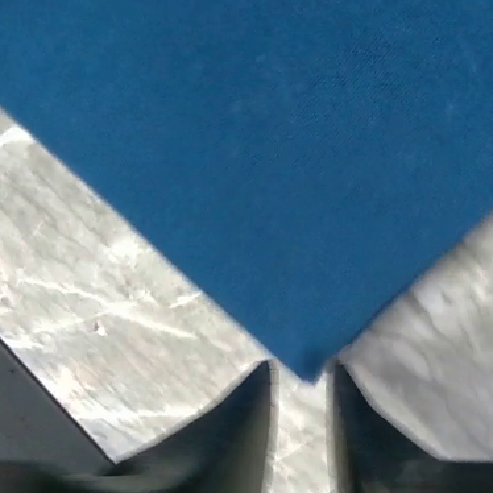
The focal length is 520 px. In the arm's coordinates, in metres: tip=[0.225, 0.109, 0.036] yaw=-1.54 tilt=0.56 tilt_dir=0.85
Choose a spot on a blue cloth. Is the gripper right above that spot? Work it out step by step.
Blue cloth: at (303, 146)
Where the gripper would land: (327, 342)
Gap right in the picture ≈ -0.006 m
Gap up in the picture ≈ 0.060 m
Picture right, in the arm's axes = (cos(yaw), sin(yaw)) = (cos(-1.54), sin(-1.54)) = (0.031, -1.000)
Picture up, in the arm's axes = (-sin(yaw), cos(yaw)) = (1.000, 0.031)
Move = gap right · picture right + gap up · picture up = -0.006 · (0.031, -1.000) + 0.060 · (1.000, 0.031) = (0.060, 0.008) m
New position = tip + move = (0.225, 0.109) + (0.060, 0.008) = (0.285, 0.117) m
Length of the move = √(0.060² + 0.008²) = 0.061 m
Lined up (within 0.02 m)? 0.061 ≥ 0.02, so no
